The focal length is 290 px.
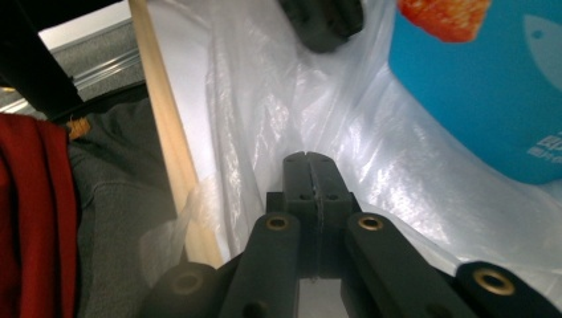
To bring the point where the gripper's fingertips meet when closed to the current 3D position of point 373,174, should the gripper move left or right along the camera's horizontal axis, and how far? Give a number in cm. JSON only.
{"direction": "right", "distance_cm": 2.5}

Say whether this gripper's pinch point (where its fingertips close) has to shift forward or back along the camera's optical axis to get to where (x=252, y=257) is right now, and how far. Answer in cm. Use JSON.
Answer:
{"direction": "back", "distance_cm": 5.3}

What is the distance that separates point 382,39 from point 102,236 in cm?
22.1

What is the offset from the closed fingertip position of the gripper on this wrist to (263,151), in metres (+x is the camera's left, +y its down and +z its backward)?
(0.016, -0.011, -0.007)

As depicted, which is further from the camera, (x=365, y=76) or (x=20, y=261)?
(x=20, y=261)

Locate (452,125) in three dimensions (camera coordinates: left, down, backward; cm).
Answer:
(-7.3, -1.5, -12.1)

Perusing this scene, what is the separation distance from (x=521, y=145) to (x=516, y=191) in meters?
0.024

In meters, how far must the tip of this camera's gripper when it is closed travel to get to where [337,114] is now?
0.035

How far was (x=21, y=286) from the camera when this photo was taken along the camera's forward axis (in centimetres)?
17.8

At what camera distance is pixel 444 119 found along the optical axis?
0.122 meters

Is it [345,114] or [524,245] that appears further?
[345,114]

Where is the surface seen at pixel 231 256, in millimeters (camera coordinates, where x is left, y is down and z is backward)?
(17, 33, -98)

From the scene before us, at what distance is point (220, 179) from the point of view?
0.379ft

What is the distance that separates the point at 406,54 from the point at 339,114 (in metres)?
0.038

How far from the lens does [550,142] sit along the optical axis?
0.285 ft

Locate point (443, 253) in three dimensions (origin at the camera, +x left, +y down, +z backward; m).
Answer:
(-0.051, 0.030, -0.090)

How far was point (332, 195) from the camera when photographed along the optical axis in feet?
0.264

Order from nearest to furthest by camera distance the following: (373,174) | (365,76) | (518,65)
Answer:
(518,65)
(373,174)
(365,76)

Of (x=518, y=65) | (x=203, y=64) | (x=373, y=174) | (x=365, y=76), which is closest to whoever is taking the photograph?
(x=518, y=65)

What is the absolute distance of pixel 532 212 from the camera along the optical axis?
0.106 metres

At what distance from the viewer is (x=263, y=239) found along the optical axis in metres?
0.065

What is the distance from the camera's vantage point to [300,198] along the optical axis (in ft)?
0.266

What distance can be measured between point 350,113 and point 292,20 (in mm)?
66

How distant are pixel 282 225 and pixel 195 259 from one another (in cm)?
4.9

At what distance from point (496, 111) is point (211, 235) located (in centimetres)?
10.8

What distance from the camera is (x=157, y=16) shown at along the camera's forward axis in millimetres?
192

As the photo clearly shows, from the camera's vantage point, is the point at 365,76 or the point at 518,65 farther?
the point at 365,76
